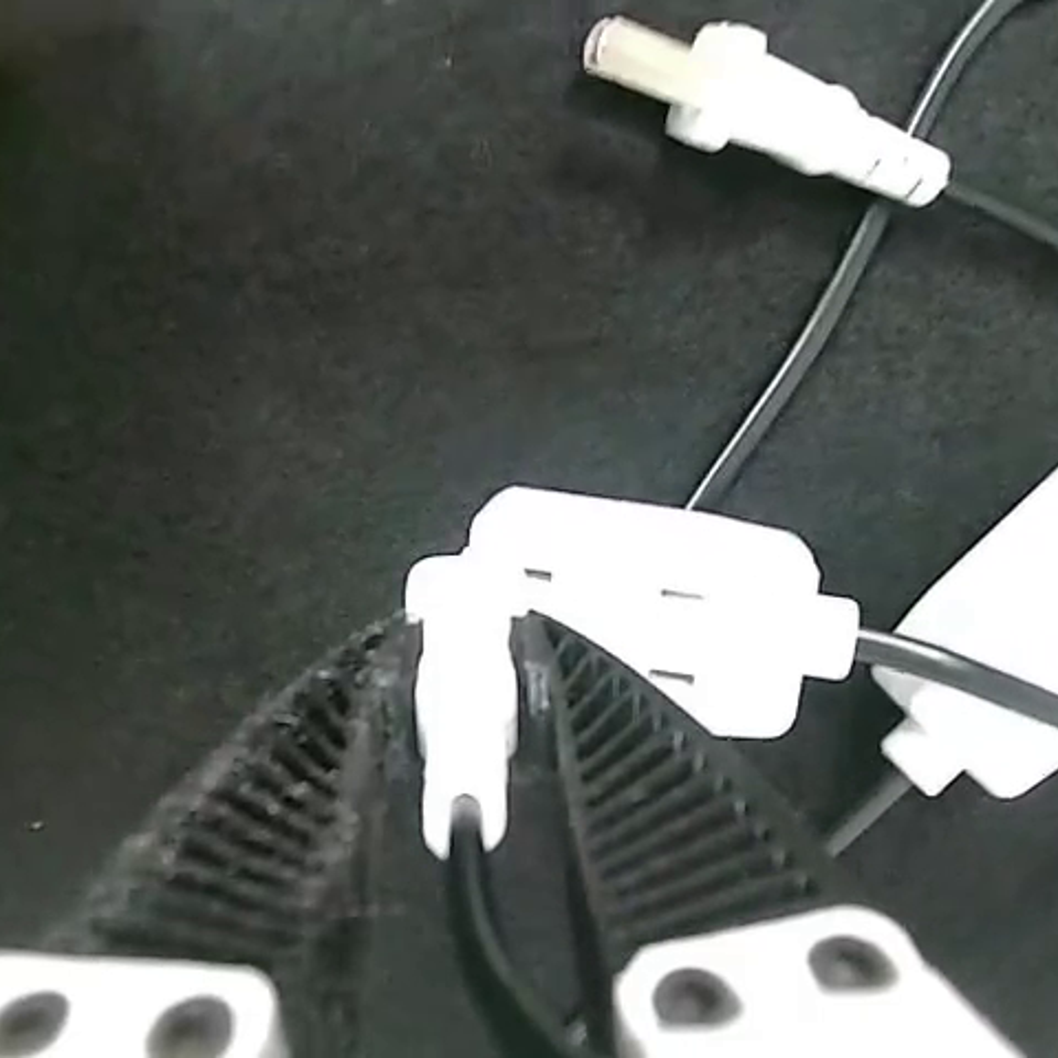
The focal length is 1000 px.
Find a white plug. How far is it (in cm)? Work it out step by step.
Pixel: (730, 93)
Endpoints: (585, 51), (918, 139)
Apparent size = sqrt((918 - 585)**2 + (139 - 51)**2) = 344 px
True size ~ 4.8 cm
Distance = focal length * true size / apparent size = 1000 * 4.8 / 344 = 14.0 cm
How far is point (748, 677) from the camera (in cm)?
13.8
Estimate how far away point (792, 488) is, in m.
0.160
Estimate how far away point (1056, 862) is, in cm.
17.9
